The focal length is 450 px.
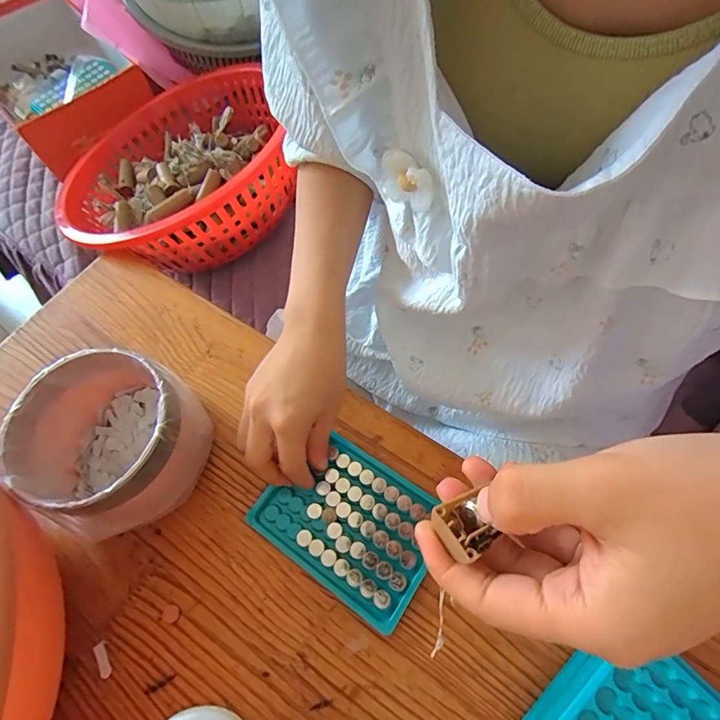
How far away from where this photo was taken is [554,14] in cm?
19.3

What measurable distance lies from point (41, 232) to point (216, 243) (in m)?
0.338

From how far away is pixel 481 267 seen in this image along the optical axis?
25.1 cm

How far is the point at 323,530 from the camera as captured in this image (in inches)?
13.17

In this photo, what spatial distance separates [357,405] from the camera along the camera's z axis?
14.98 inches

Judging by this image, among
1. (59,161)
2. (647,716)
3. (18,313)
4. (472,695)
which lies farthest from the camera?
(18,313)

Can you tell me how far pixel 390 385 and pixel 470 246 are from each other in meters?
0.207

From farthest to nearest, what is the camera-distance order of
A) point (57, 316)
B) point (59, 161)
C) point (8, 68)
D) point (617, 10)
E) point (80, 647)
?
point (8, 68), point (59, 161), point (57, 316), point (80, 647), point (617, 10)

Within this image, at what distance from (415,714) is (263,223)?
0.491 m

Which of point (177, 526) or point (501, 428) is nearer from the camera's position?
point (177, 526)

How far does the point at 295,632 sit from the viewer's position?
12.20 inches

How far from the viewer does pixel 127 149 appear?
640mm

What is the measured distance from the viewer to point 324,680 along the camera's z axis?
0.296m

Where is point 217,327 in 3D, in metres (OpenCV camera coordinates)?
(-0.137, -0.031, 0.430)

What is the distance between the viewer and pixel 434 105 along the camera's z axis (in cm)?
20.5

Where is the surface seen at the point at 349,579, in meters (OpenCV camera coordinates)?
(-0.007, 0.154, 0.314)

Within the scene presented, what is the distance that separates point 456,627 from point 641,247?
25.9 centimetres

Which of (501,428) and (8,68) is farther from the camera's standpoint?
(8,68)

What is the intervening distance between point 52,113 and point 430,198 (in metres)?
0.620

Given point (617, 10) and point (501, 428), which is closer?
point (617, 10)

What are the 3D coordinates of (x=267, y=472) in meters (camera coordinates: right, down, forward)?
(-0.068, 0.082, 0.328)

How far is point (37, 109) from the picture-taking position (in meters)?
0.604

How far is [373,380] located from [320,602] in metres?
0.193
